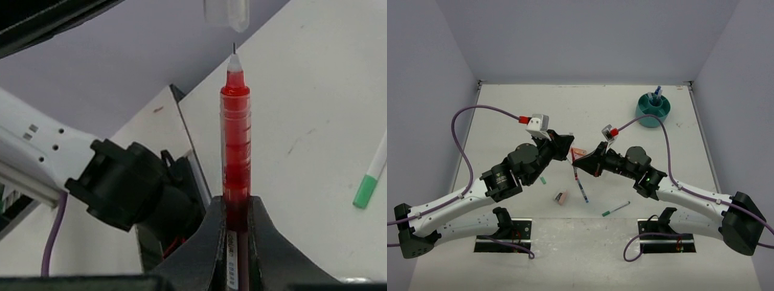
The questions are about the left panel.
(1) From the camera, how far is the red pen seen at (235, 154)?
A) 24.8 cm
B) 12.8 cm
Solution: B
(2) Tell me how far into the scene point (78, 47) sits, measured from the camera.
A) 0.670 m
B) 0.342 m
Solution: A
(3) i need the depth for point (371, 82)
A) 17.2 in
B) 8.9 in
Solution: A
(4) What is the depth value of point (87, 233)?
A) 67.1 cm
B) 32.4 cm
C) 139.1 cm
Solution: A
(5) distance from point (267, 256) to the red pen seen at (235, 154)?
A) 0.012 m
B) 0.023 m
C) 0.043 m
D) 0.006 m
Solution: C
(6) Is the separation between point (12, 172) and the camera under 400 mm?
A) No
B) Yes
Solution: A
